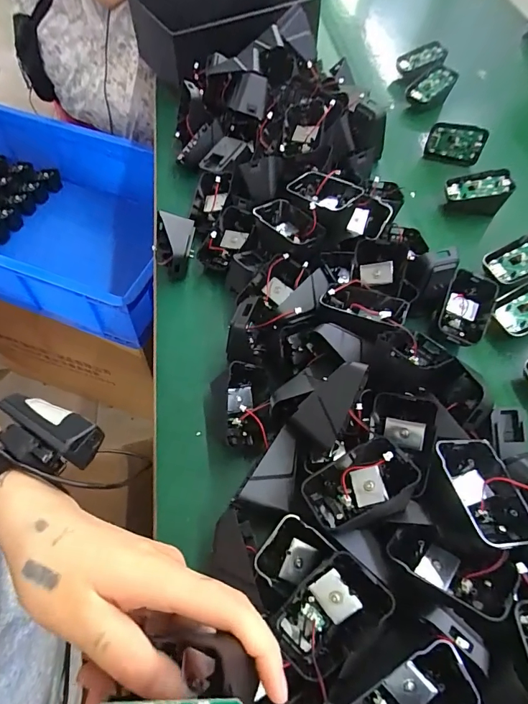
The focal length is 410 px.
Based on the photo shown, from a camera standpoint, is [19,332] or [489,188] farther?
[19,332]

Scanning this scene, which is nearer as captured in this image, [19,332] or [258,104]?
[258,104]

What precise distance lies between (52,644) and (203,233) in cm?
41.2

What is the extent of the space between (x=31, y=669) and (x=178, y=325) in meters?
0.309

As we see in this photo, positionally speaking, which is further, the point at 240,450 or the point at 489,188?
the point at 489,188

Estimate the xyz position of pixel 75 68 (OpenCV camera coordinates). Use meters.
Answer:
(-0.430, -0.635, 0.955)

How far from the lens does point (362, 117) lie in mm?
527

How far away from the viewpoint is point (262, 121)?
524 millimetres

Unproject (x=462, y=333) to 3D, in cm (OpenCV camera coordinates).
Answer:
(18.7, -1.5, 39.9)

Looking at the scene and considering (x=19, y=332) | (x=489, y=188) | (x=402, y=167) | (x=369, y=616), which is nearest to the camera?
(x=369, y=616)

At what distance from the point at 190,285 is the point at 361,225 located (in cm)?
19.8

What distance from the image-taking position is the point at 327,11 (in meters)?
0.820

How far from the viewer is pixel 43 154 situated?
0.963 metres

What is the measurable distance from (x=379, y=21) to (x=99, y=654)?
165.1 cm

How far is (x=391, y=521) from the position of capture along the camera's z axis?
269 millimetres

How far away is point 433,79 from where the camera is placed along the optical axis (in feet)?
2.140

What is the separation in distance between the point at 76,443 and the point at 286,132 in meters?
0.404

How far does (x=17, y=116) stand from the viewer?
0.928 m

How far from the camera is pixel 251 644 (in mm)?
180

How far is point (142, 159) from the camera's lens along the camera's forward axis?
2.849ft

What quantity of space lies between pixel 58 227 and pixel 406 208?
77.6 centimetres

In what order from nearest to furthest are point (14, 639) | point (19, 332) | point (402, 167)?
point (14, 639) < point (402, 167) < point (19, 332)

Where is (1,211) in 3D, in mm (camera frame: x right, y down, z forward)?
(-583, -305, 899)
